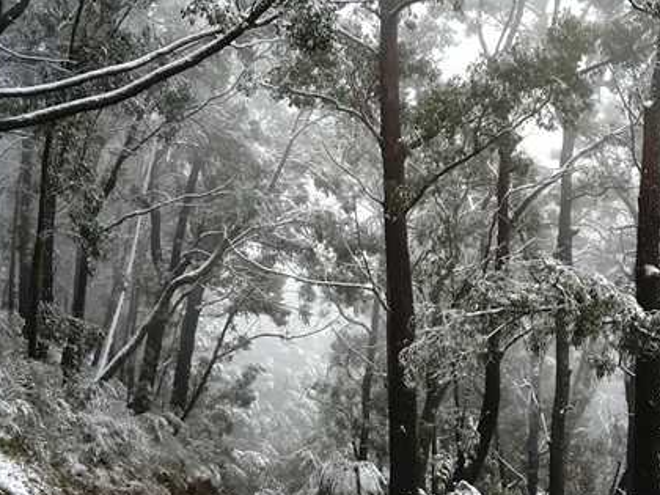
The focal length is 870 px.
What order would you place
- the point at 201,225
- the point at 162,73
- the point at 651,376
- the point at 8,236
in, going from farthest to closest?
1. the point at 8,236
2. the point at 201,225
3. the point at 651,376
4. the point at 162,73

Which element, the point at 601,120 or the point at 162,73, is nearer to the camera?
the point at 162,73

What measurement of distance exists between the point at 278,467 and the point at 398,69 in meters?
28.0

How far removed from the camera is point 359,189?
874 inches

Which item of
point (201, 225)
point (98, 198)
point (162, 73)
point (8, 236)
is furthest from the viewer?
point (8, 236)

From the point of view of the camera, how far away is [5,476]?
7572 mm

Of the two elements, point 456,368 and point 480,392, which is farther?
point 480,392

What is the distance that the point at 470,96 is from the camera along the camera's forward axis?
49.8 ft

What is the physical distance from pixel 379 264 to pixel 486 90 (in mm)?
9221

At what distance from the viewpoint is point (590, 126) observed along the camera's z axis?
22.7 m

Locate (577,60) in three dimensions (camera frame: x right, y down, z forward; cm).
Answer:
(439, -330, 1526)

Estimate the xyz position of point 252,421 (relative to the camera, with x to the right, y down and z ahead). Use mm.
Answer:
(-4819, 10921, 54251)

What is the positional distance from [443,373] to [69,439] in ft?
19.0

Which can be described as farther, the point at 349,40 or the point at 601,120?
the point at 601,120

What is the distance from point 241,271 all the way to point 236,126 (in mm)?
4269

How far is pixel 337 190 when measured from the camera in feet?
74.5

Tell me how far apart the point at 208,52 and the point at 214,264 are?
13.8 meters

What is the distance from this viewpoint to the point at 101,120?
20.5 metres

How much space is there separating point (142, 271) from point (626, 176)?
52.4 ft

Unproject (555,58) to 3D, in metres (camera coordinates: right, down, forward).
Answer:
(3.98, -3.32, 15.22)

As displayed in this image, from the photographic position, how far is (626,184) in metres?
21.4

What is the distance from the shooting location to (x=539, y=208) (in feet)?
79.8

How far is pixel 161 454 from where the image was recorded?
19.7 metres
